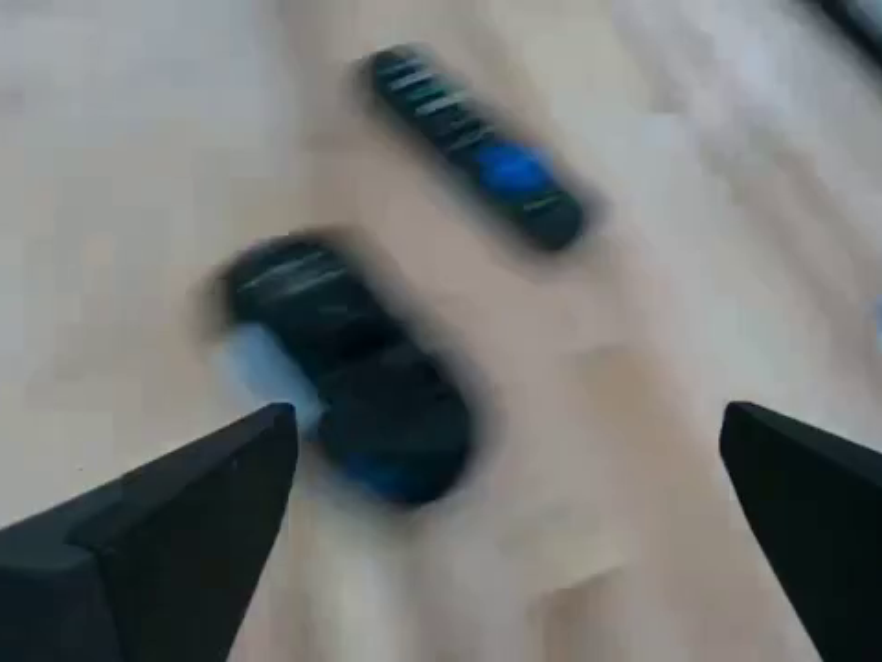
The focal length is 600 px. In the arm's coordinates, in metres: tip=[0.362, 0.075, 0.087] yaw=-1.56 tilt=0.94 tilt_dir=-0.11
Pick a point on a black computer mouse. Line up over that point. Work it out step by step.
Black computer mouse: pixel (394, 434)
Going straight down, the gripper lands at: (437, 557)
Gap right in the image ~ -0.018 m
Gap up in the image ~ 0.030 m
Image right, in the arm's axes = (cos(yaw), sin(yaw)) = (cos(-1.56), sin(-1.56)) = (0.011, -1.000)
Image up, in the arm's axes = (-sin(yaw), cos(yaw)) = (1.000, 0.011)
Move = gap right * image right + gap up * image up = -0.018 * (0.011, -1.000) + 0.030 * (1.000, 0.011) = (0.030, 0.018) m
Target = tip + move = (0.362, 0.075) + (0.030, 0.018) = (0.392, 0.093) m
Length of the move = sqrt(0.030**2 + 0.018**2) = 0.035 m
Lined up before moving (within 0.02 m)? 0.035 >= 0.02, so no
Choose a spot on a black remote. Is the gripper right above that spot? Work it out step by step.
Black remote: pixel (495, 164)
Going straight down, the gripper lands at: (437, 557)
Gap right in the image ~ 0.021 m
Gap up in the image ~ 0.172 m
Image right, in the arm's axes = (cos(yaw), sin(yaw)) = (cos(-1.56), sin(-1.56)) = (0.011, -1.000)
Image up, in the arm's axes = (-sin(yaw), cos(yaw)) = (1.000, 0.011)
Move = gap right * image right + gap up * image up = 0.021 * (0.011, -1.000) + 0.172 * (1.000, 0.011) = (0.172, -0.019) m
Target = tip + move = (0.362, 0.075) + (0.172, -0.019) = (0.534, 0.056) m
Length of the move = sqrt(0.172**2 + (-0.019)**2) = 0.173 m
Lined up (within 0.02 m)? 0.173 >= 0.02, so no
